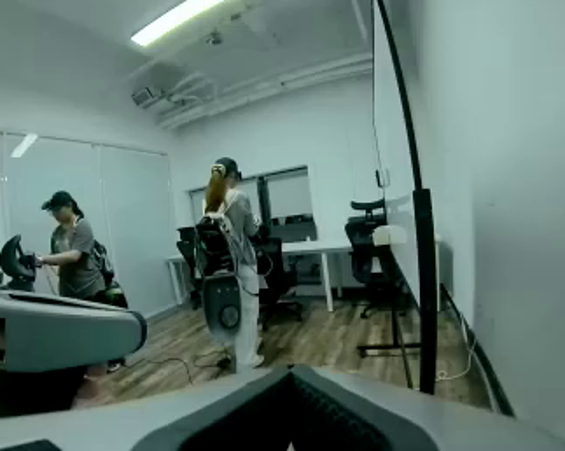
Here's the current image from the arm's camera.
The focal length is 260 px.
<question>What's the depth of the surface at 277,201 in this frame? No need to be exact.</question>
<answer>4.2 m</answer>
<question>Estimate the camera's range to the surface at 107,56. No need to be exact.</question>
<answer>3.2 m</answer>
<question>How far away from the viewer does the surface at 366,282 sit? No need to be exact.</question>
<answer>2.7 m</answer>
